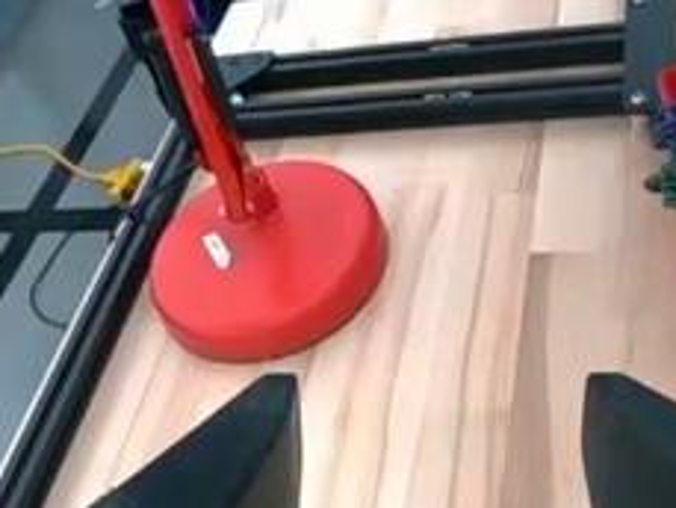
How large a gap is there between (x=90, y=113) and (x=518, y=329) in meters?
2.08

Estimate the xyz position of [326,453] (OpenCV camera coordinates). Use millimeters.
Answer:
(-6, 103, 495)

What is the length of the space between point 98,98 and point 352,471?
7.028 feet

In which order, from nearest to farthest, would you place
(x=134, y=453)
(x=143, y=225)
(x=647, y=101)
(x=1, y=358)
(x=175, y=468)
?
(x=175, y=468) → (x=134, y=453) → (x=647, y=101) → (x=143, y=225) → (x=1, y=358)

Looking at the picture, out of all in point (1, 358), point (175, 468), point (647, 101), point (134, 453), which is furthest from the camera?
point (1, 358)

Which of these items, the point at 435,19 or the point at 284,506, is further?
the point at 435,19

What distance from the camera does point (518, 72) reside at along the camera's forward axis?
0.65 metres

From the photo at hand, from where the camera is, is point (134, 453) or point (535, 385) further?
point (134, 453)

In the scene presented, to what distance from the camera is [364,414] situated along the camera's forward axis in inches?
19.87

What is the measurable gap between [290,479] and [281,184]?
0.52 meters

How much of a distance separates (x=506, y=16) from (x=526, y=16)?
0.02 meters

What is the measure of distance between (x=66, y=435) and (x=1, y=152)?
6.595 ft

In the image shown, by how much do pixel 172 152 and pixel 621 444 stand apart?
0.61 metres

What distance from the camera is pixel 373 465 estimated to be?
1.579 ft

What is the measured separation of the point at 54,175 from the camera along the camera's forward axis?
2272mm

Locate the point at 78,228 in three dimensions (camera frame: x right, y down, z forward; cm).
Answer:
(-56.9, -5.5, 210.9)

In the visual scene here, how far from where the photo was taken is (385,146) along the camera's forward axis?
0.65 meters

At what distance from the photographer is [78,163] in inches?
89.78

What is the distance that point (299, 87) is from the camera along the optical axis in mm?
710

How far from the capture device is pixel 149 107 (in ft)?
7.80

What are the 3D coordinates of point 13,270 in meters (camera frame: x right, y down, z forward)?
(-0.698, 0.035, 2.071)

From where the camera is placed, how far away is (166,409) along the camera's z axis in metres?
0.55

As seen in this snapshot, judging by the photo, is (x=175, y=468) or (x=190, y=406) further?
(x=190, y=406)
